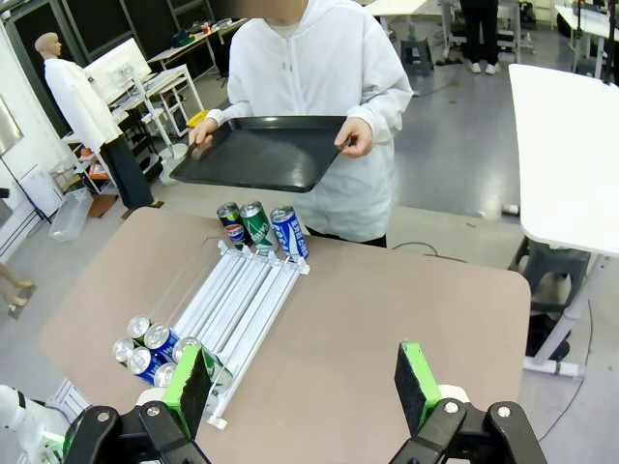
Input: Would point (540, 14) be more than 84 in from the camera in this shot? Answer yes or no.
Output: yes
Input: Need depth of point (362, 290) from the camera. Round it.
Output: 69 cm
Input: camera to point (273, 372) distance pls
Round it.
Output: 61 cm
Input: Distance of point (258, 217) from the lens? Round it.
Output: 74 cm
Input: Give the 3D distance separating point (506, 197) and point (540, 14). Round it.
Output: 467 cm
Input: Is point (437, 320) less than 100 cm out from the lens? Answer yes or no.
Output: yes
